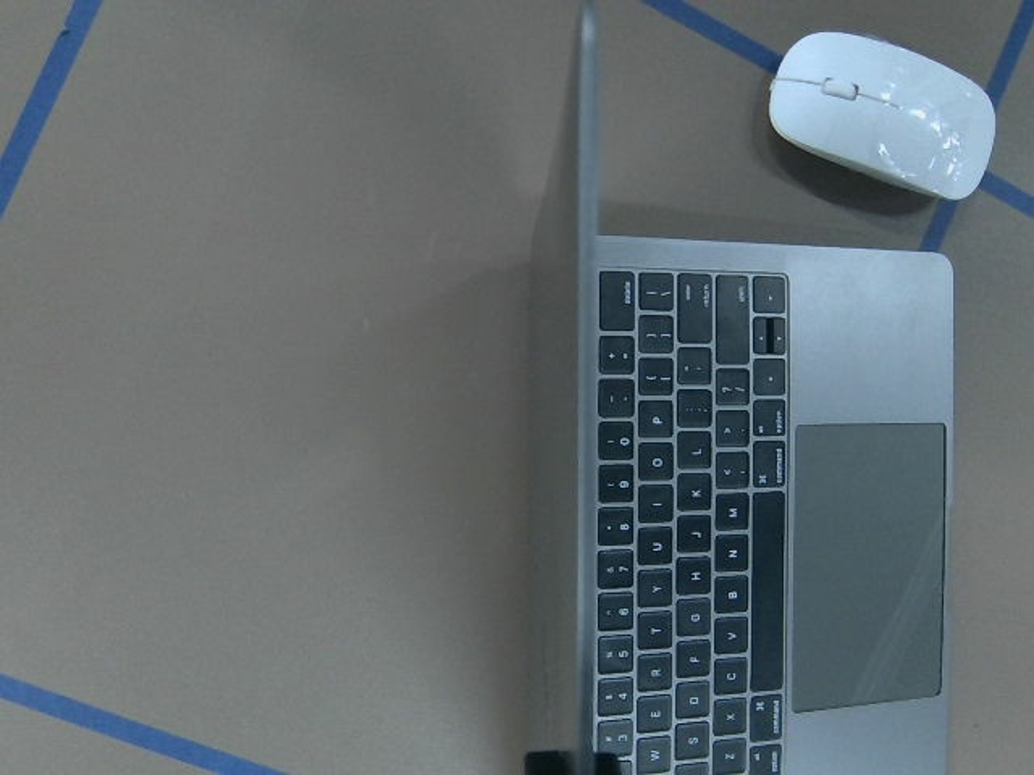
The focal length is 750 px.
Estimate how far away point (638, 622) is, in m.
0.33
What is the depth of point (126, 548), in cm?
33.0
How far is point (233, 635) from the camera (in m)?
0.34
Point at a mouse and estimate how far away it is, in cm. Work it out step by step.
Location: (878, 108)
Endpoints: (777, 69), (989, 151)
Apparent span = √((989 − 777)² + (151 − 69)²) = 227 px
Physical span ≈ 10.9 cm
Distance from the camera = focal length × physical span ÷ apparent span = 750 × 10.9 ÷ 227 = 36.0 cm
